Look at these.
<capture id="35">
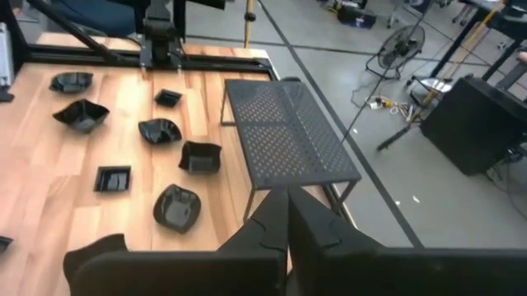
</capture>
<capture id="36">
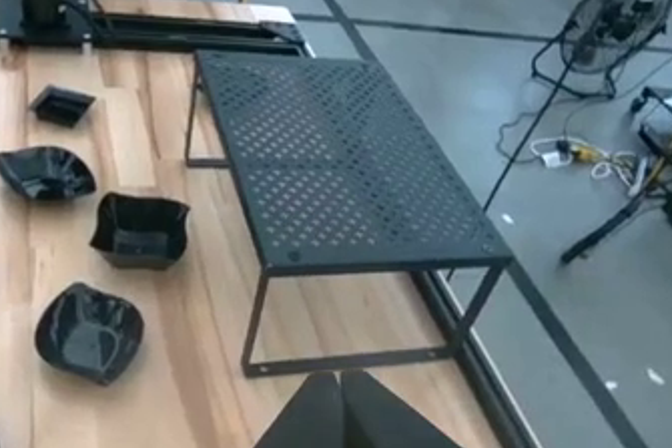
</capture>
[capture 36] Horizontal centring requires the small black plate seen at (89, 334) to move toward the right.
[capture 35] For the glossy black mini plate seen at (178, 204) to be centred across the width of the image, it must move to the right.
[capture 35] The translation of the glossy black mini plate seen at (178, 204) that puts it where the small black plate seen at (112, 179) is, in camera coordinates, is 14.2cm left, 4.5cm up and 2.4cm forward.
